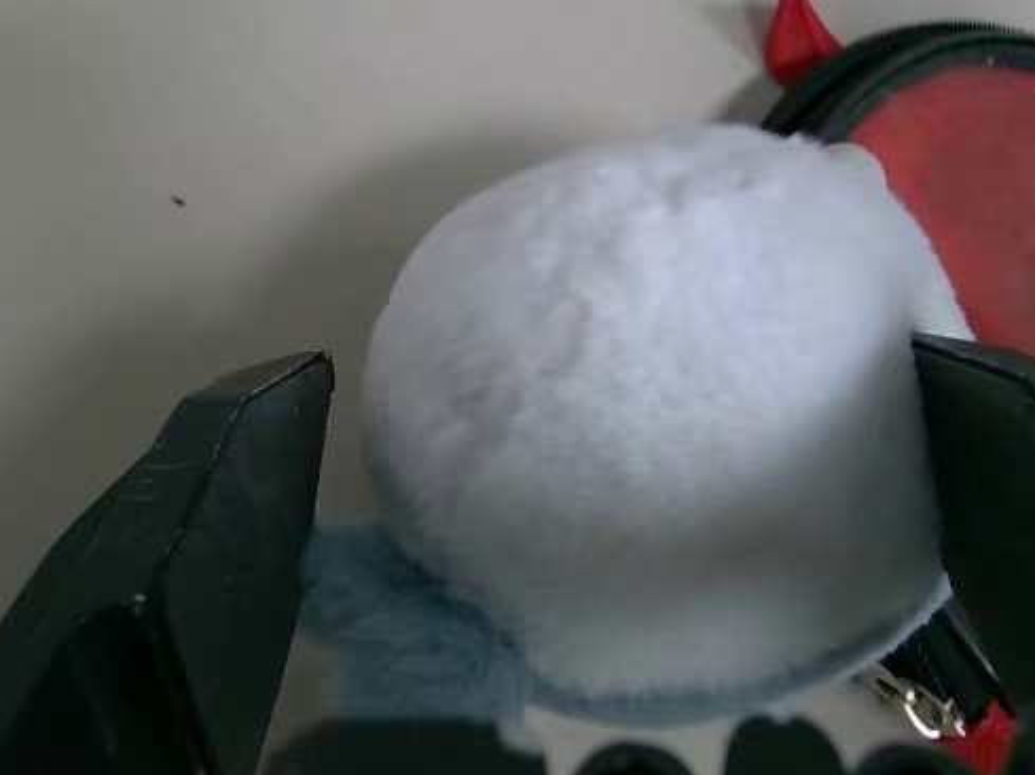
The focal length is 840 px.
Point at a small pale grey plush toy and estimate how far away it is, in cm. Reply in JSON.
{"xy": [644, 430], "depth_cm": 7.7}
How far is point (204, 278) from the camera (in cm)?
12.5
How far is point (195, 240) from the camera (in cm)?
12.7
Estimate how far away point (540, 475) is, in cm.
7.8
